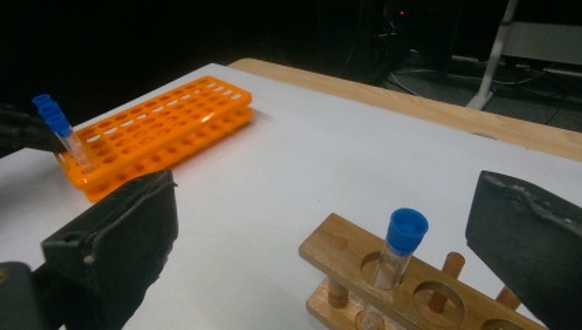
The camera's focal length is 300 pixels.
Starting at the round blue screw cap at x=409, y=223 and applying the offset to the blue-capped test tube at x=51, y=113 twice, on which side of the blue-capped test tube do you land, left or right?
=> left
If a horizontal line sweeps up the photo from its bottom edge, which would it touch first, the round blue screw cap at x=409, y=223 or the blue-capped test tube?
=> the round blue screw cap
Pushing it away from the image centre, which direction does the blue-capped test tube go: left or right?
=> left
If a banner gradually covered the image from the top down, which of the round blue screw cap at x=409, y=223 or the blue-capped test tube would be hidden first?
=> the blue-capped test tube
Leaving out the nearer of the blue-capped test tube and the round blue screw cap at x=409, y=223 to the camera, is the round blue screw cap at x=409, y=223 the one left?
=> no
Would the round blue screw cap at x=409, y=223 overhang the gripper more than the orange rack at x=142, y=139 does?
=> no
